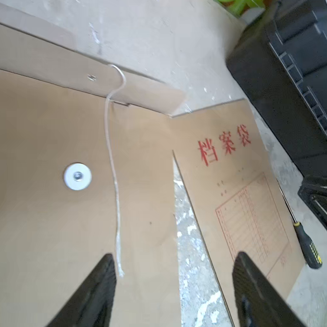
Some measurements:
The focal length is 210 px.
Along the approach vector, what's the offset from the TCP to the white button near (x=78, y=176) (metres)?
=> 0.112
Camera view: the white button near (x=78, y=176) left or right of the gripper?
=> left
